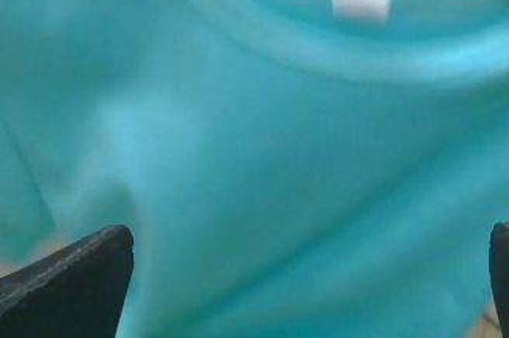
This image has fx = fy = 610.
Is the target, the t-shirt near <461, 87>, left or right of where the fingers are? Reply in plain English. To grasp the t-shirt near <461, 87>, the jaws have to slide right.
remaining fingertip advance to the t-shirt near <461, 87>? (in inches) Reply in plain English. Ignoring sideways offset, the t-shirt near <461, 87> is ahead of the fingertips along the gripper's pointing direction by 5in.
